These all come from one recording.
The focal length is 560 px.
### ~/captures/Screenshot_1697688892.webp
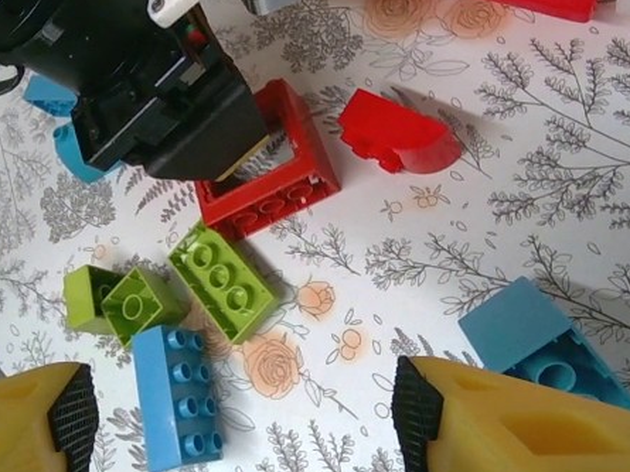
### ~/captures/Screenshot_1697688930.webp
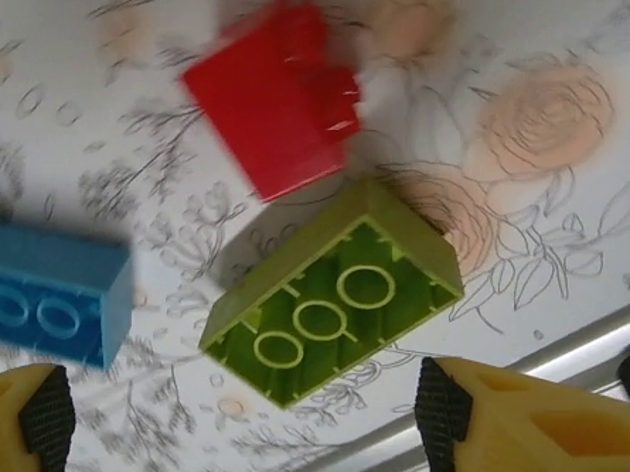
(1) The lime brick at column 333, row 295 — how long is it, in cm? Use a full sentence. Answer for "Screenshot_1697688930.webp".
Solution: Measured end to end, the lime brick at column 333, row 295 is approximately 6.6 centimeters.
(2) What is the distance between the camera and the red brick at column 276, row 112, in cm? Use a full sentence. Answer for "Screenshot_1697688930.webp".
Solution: The red brick at column 276, row 112 appears at a camera distance of 10.3 centimeters.
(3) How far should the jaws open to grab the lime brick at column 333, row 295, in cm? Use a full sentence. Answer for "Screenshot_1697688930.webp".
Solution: In reality, the lime brick at column 333, row 295 is 3.5 centimeters wide.
